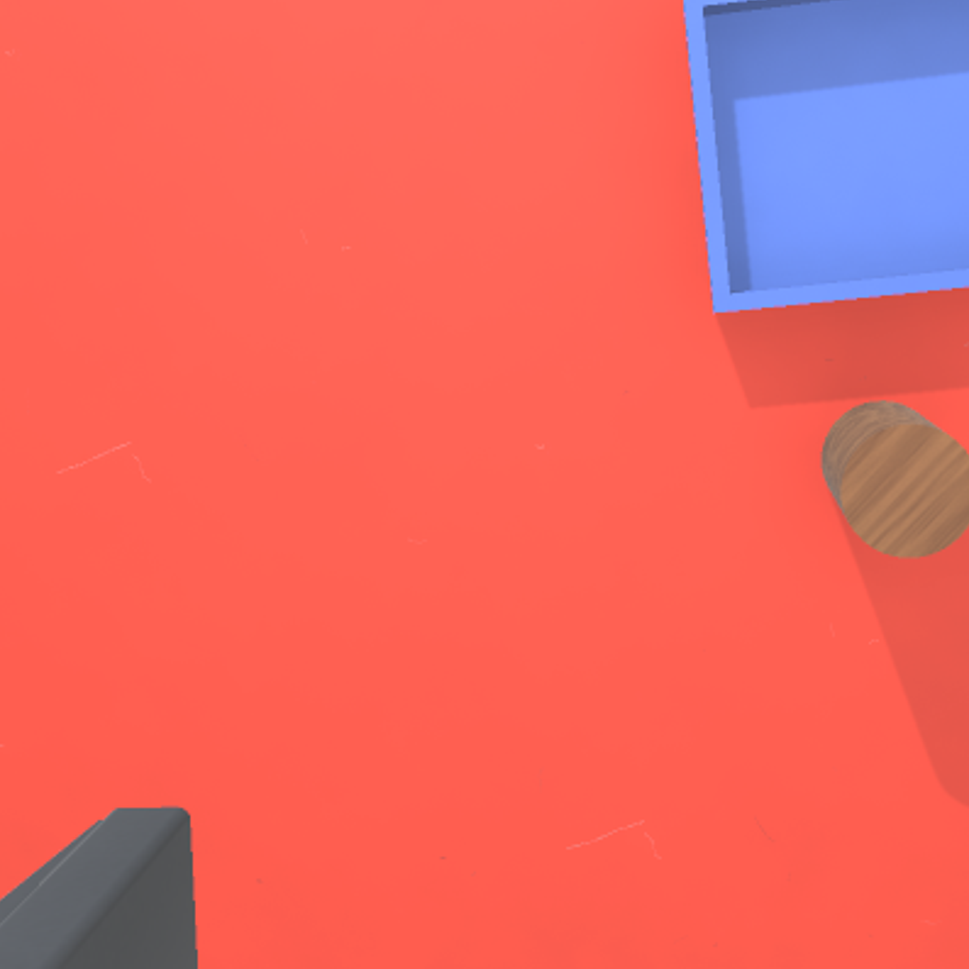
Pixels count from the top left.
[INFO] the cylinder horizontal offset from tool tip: 8.7 centimeters right
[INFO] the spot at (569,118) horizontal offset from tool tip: 2.6 centimeters left
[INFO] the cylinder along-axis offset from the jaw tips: 27.5 centimeters
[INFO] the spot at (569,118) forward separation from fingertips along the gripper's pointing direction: 33.7 centimeters
